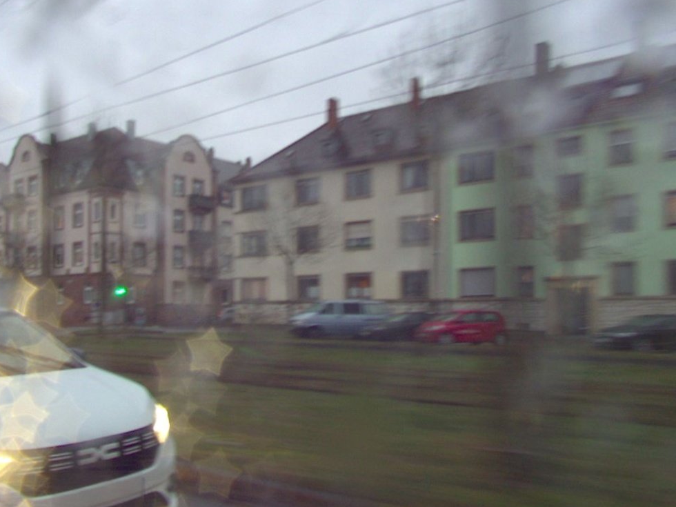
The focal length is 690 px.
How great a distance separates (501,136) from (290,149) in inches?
666

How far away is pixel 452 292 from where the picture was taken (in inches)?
1566

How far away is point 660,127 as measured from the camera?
34.9 m

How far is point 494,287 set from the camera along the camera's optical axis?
38.5m

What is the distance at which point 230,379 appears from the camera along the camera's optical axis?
459 inches

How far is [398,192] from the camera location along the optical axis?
4205 cm

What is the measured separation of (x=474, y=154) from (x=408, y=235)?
231 inches

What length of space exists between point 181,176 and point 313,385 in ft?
186

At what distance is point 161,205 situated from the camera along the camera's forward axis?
62306 millimetres

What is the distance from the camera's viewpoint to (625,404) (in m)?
9.39

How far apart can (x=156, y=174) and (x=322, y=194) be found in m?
23.8

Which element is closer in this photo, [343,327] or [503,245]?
[343,327]

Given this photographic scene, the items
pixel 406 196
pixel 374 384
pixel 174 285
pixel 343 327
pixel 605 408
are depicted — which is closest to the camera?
pixel 605 408

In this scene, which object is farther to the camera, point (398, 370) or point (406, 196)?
point (406, 196)

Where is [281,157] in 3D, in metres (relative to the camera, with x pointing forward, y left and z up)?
(49.54, 4.15, 6.65)

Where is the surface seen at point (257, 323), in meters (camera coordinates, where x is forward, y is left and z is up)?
(47.25, 5.62, -4.72)

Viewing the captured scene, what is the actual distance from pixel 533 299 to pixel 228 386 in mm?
29446

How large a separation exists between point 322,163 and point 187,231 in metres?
24.1

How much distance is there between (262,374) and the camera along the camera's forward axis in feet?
42.4

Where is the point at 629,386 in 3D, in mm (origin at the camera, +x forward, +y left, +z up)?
(11609, -4540, -2063)

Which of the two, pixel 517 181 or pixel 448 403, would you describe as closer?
pixel 448 403

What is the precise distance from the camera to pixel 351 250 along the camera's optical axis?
43.4 metres

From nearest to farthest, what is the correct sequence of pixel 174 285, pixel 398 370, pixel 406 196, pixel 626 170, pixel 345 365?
pixel 398 370, pixel 345 365, pixel 626 170, pixel 406 196, pixel 174 285
